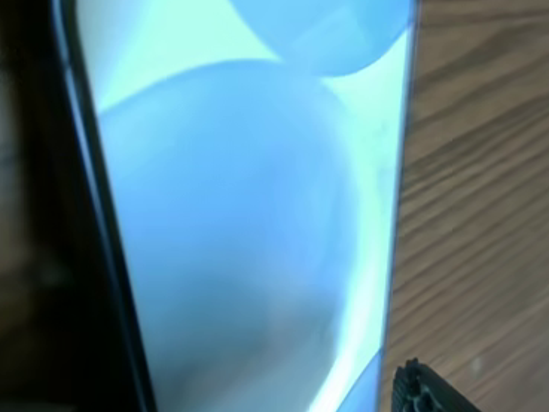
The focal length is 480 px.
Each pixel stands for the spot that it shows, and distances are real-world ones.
the spot at <72, 165>–the spot at <511, 378> distance: 23.8 cm
camera proximity the spot at <454, 100> vs the spot at <72, 165>: the spot at <72, 165>
3D dist the spot at <277, 121> to the spot at <66, 405>: 6.2 cm
distant one of the spot at <511, 378>, the spot at <277, 121>: the spot at <511, 378>
